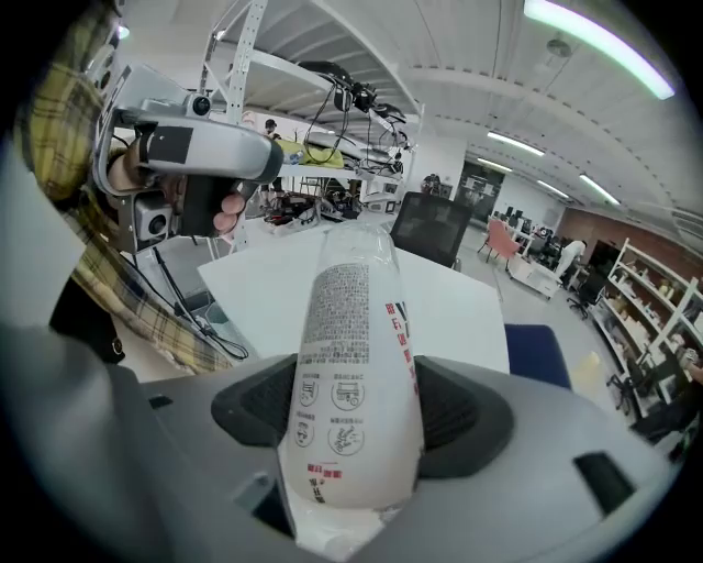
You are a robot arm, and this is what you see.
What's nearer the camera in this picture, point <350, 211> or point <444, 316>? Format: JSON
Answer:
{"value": "point <444, 316>"}
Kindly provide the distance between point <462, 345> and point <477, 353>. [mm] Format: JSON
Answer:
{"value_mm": 37}
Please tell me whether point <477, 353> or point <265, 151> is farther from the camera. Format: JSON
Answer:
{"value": "point <477, 353>"}
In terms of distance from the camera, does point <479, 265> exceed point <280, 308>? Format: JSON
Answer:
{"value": true}
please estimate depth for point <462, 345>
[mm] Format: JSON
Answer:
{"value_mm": 308}
